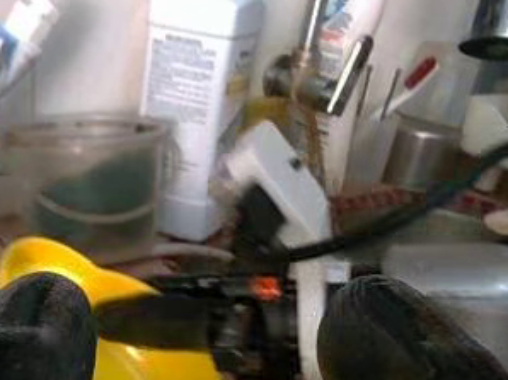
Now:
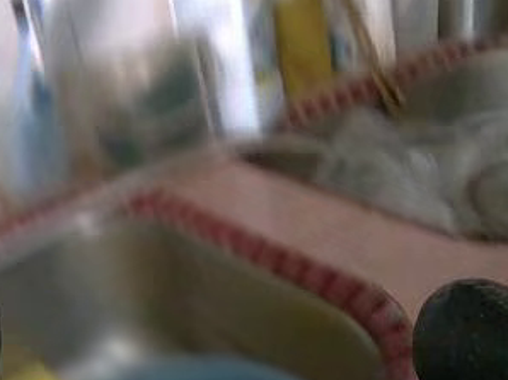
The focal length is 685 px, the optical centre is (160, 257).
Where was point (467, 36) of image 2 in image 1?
[407, 186]
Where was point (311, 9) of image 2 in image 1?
[276, 120]
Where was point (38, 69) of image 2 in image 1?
out of view
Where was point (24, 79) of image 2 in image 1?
out of view
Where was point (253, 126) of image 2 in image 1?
[195, 232]
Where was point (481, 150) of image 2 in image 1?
hidden
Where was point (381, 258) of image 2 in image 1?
out of view
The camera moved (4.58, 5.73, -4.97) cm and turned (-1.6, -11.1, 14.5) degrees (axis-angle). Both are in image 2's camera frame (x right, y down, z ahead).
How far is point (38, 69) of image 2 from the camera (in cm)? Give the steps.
Same point in image 1: out of view, so can't triangulate
Depth ≈ 51.1 cm
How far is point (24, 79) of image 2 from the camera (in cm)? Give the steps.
Same point in image 1: out of view, so can't triangulate
Depth ≈ 51.4 cm
